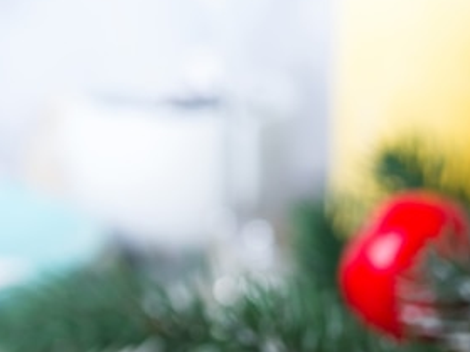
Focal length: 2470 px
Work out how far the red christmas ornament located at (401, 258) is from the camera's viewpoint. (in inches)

Estimated at 30.5 in.

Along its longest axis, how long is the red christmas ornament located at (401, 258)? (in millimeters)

Somewhere around 46 mm.

